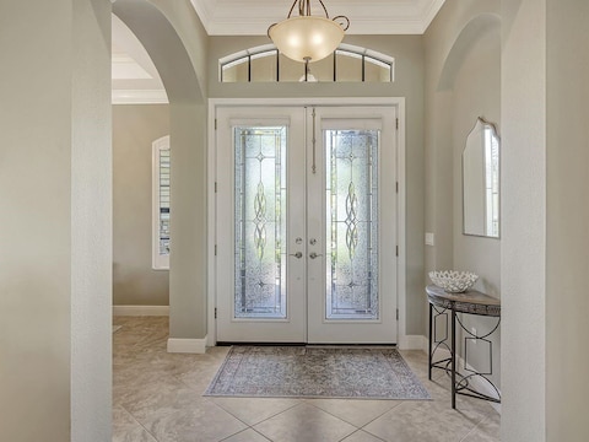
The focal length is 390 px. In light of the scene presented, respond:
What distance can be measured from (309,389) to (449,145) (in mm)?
2492

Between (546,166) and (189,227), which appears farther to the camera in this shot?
(189,227)

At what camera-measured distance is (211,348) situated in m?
3.96

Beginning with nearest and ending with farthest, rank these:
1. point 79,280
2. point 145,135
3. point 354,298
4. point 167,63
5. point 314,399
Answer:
point 79,280, point 314,399, point 167,63, point 354,298, point 145,135

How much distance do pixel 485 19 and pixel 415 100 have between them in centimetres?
118

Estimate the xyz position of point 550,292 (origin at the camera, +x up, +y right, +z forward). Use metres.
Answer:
(-0.28, 1.01, 1.54)

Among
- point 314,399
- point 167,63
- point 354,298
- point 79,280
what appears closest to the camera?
point 79,280

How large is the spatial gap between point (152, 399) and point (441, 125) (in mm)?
3358

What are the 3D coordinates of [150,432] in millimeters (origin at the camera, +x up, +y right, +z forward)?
(-1316, -897, 2415)

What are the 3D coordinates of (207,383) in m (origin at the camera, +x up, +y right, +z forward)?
(-1.31, -0.70, 3.12)

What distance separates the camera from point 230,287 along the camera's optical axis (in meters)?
4.03

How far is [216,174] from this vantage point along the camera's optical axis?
400 cm

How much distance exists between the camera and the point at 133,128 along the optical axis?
5.30 meters

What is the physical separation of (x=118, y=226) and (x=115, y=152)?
101 cm

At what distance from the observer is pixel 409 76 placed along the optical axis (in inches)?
156

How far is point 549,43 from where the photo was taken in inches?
60.4

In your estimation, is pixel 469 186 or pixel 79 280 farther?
pixel 469 186

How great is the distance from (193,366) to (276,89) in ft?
9.16

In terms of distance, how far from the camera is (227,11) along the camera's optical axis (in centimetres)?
384

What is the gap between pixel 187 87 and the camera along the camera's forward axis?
3700 mm

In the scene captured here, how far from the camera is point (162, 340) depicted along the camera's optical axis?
4.23 m

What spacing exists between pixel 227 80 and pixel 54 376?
3335 mm

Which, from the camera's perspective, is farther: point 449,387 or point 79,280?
point 449,387
